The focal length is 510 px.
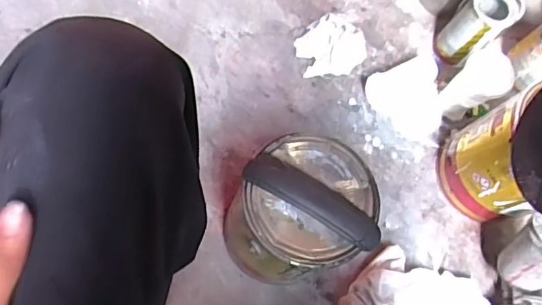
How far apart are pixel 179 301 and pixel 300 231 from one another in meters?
0.239

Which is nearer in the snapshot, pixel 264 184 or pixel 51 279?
pixel 51 279

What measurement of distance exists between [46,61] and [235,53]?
0.636 meters

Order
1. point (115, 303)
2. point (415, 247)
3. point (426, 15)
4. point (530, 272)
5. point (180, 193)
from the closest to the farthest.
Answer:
point (115, 303)
point (180, 193)
point (530, 272)
point (415, 247)
point (426, 15)

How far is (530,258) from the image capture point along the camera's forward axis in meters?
0.774

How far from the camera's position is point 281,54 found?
921mm

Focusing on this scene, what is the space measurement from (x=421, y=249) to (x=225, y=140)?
14.54 inches

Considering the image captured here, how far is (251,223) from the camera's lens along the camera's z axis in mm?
598

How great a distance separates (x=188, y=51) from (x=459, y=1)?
49.2 cm

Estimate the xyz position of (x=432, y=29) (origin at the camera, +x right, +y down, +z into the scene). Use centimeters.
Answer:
(29.5, -22.7, 100.7)

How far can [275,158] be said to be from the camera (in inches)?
24.48

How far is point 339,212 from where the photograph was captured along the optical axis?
0.616 metres

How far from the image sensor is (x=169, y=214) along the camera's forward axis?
0.335 m

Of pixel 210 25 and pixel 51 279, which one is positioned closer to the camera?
pixel 51 279

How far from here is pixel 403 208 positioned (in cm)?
88.2

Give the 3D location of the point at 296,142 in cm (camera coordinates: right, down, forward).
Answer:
(2.9, -1.2, 64.6)

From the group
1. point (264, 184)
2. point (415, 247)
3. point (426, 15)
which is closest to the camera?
point (264, 184)

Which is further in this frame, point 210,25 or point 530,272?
point 210,25

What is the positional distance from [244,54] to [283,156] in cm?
33.4

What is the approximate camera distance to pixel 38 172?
0.898 ft

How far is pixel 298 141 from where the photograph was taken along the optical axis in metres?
0.645

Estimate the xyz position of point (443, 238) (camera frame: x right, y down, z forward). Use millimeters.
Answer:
(284, 145, 884)

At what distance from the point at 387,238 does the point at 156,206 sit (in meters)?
0.610
